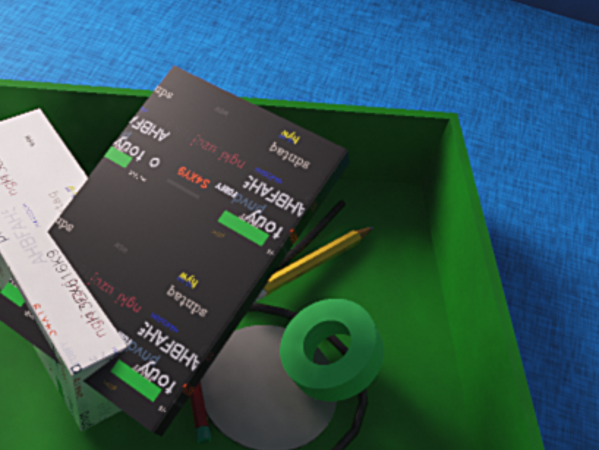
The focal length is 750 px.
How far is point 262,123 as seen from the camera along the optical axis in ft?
1.459

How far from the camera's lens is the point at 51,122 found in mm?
543

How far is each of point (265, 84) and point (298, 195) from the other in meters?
0.276

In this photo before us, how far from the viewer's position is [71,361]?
390mm

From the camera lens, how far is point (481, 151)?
665mm

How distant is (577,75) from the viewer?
2.477ft

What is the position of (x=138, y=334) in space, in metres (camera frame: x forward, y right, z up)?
(0.403, -0.088, -0.060)

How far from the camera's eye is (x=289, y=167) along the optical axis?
1.410 feet

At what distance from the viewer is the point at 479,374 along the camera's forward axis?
483mm

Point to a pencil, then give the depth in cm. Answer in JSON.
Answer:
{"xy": [312, 261], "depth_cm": 53.6}

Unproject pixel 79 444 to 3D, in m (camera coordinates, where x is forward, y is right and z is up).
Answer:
(0.438, -0.132, -0.132)

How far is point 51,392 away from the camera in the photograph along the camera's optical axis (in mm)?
456

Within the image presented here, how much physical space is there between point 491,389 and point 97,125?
32.9cm

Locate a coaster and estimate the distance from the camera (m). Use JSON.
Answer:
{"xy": [261, 395], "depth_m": 0.475}
